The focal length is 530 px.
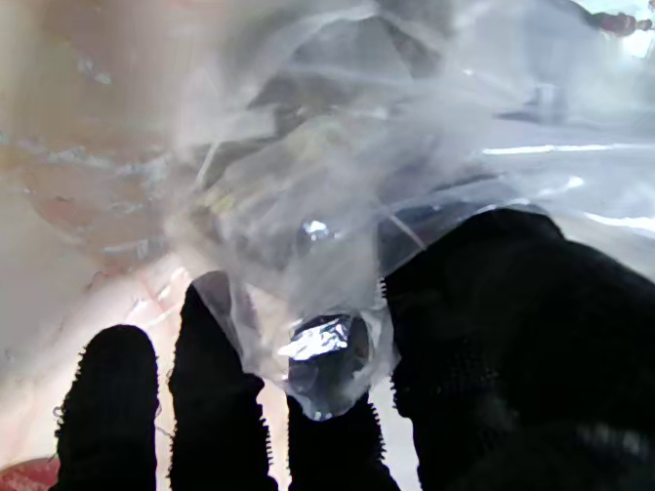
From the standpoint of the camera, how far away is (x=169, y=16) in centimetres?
27.0

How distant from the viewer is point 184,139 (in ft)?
0.966

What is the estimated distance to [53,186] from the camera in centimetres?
22.2

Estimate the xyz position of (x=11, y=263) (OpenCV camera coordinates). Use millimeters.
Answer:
(-125, 7, 210)

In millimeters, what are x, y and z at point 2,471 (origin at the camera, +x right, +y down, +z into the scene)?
(-134, 93, 216)

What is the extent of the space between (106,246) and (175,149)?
68mm

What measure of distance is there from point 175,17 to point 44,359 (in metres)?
0.177

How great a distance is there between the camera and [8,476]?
0.706ft

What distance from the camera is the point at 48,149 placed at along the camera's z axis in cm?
21.7

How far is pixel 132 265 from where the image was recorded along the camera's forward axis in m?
0.273

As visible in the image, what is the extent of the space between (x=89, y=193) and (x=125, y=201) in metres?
0.023

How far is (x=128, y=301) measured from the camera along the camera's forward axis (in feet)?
0.898

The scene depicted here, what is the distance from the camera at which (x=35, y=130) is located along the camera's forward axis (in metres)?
0.211

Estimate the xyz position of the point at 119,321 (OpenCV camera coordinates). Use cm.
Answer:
(-10.5, 3.9, 26.9)

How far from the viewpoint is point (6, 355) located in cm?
21.2
